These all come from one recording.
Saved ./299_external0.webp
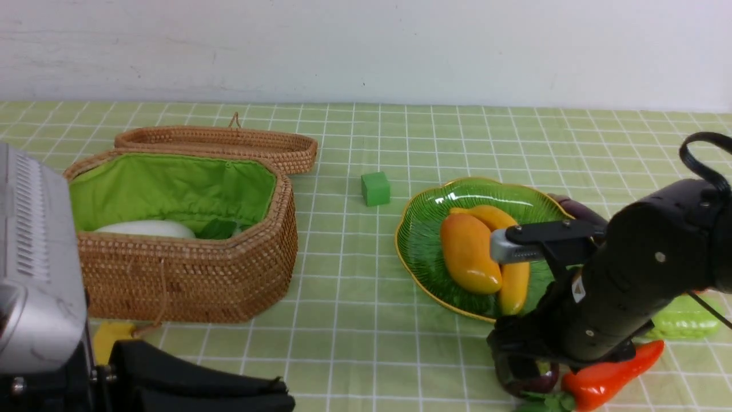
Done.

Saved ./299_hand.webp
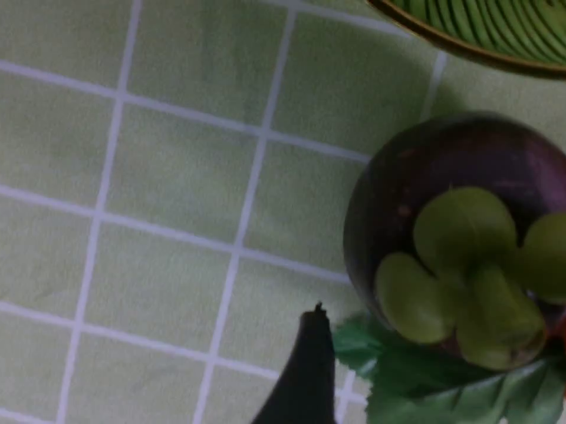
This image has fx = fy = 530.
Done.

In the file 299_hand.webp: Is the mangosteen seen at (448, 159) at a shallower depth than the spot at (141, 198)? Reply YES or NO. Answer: YES.
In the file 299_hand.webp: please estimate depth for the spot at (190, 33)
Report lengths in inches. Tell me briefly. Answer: Its depth is about 6.9 in.
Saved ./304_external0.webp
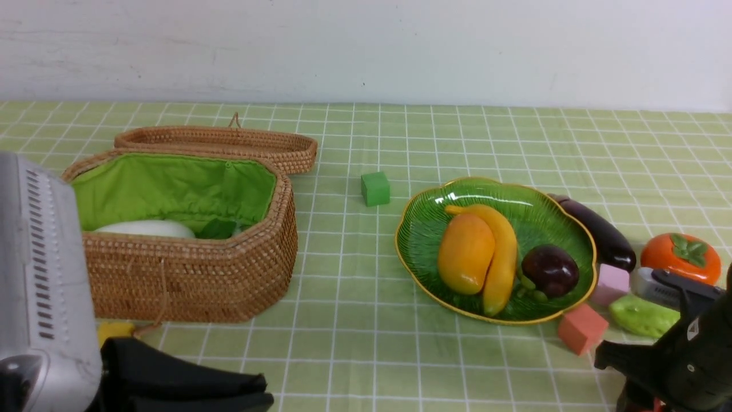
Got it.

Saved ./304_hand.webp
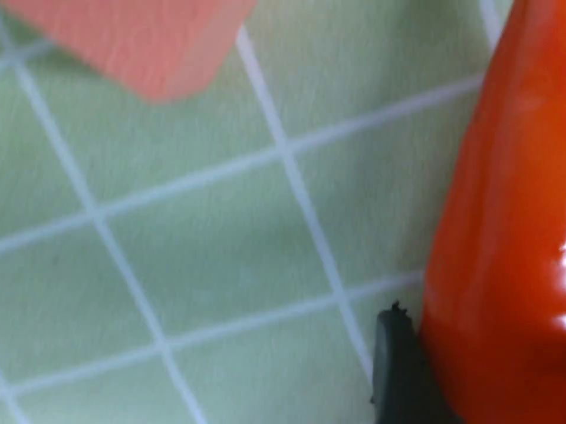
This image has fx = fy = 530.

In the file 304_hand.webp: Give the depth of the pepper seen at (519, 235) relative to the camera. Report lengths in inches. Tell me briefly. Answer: Estimated at 3.7 in.
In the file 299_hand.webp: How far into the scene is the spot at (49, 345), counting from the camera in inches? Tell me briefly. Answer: Approximately 7.5 in.
